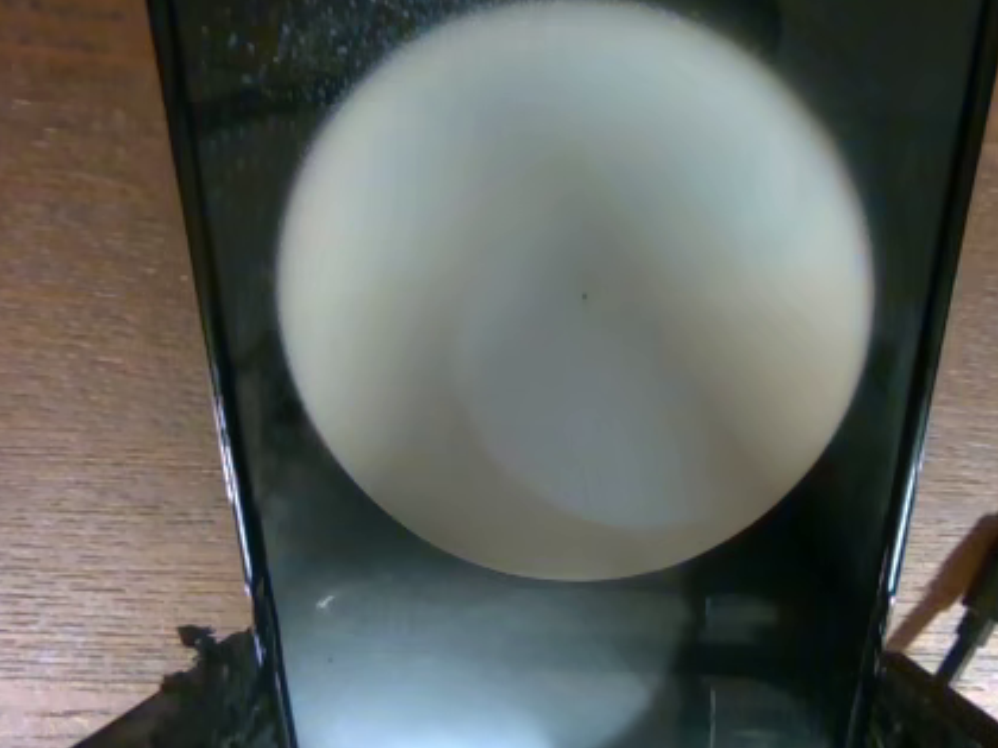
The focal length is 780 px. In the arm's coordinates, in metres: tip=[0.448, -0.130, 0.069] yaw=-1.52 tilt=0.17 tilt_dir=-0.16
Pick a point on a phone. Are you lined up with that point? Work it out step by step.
Phone: pixel (654, 692)
Going straight down, the gripper lands at: (575, 689)
Offset right in the image ≈ 0.009 m
Offset up in the image ≈ 0.006 m
Image right, in the arm's axes = (cos(yaw), sin(yaw)) = (cos(-1.52), sin(-1.52)) = (0.051, -0.999)
Image up, in the arm's axes = (-sin(yaw), cos(yaw)) = (0.999, 0.051)
Move = offset right · image right + offset up · image up = 0.009 · (0.051, -0.999) + 0.006 · (0.999, 0.051) = (0.006, -0.009) m
Target = tip + move = (0.448, -0.130) + (0.006, -0.009) = (0.454, -0.139) m
Distance to move = √(0.006² + (-0.009)²) = 0.011 m
Lined up (within 0.02 m)? 0.011 < 0.02, so yes
